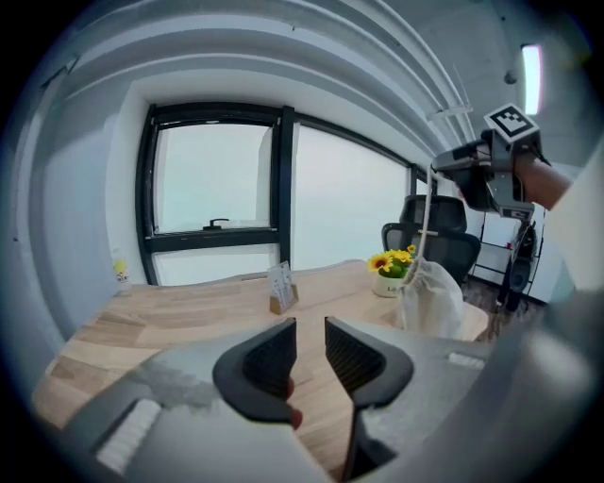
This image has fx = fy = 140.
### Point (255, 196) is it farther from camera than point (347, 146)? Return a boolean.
False

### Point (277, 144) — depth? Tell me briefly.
Point (277, 144) has a depth from the camera of 31.6 inches.

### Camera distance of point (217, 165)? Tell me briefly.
Measured from the camera, point (217, 165) is 29.4 inches away.

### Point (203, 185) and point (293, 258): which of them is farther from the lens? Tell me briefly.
Of point (203, 185) and point (293, 258), the one with the larger depth is point (293, 258).

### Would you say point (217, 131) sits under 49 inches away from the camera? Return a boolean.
True

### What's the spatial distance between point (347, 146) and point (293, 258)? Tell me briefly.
The segment joining point (347, 146) and point (293, 258) has a length of 41.8 inches.

